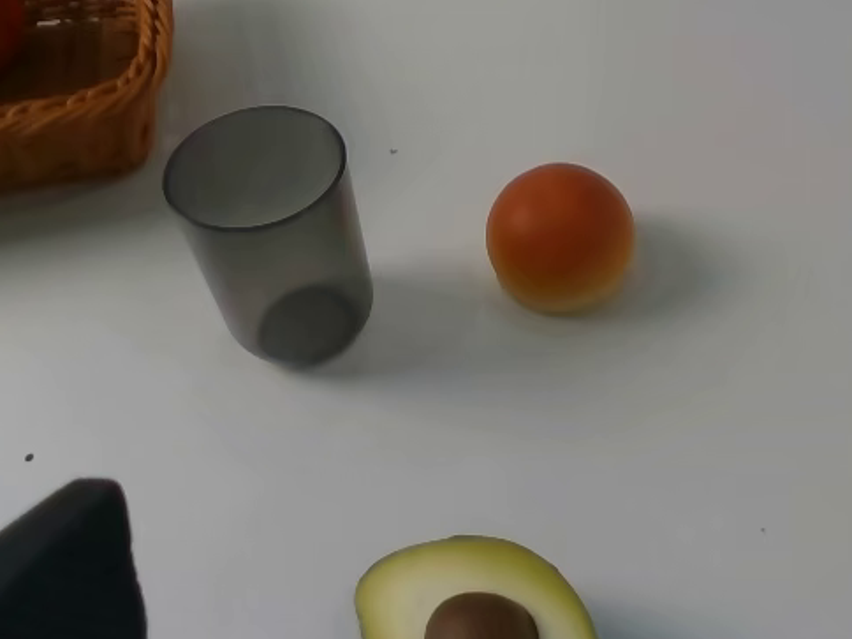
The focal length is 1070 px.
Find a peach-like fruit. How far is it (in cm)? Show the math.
Position in the image: (558, 236)
Endpoints: (560, 164), (560, 314)
Span in the image = 314 - 164 = 150 px
Real span ≈ 6.4 cm
Depth = focal length · real span / span in the image = 1070 · 6.4 / 150 = 45.7 cm
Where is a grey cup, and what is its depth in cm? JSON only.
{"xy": [273, 233], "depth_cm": 38.2}
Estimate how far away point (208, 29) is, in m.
0.613
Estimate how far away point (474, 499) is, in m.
0.408
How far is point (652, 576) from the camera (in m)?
0.386
